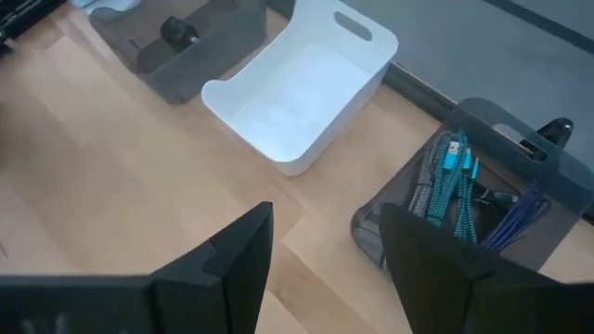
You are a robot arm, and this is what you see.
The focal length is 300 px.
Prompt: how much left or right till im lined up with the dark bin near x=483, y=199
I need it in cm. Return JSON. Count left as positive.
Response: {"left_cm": -19.2}

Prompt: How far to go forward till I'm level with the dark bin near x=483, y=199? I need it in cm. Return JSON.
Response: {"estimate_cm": 19.4}

